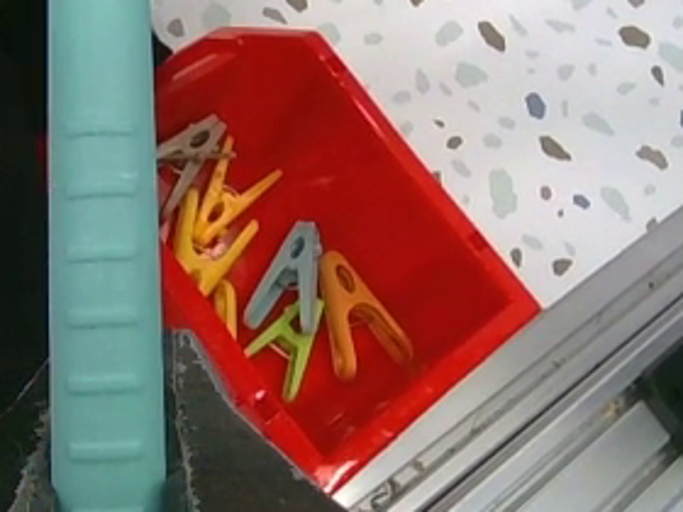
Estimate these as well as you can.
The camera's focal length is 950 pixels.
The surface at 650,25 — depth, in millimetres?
585

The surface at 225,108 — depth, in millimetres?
423

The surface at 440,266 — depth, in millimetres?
391

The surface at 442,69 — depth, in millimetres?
509

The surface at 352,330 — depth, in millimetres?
422

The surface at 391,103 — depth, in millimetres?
487

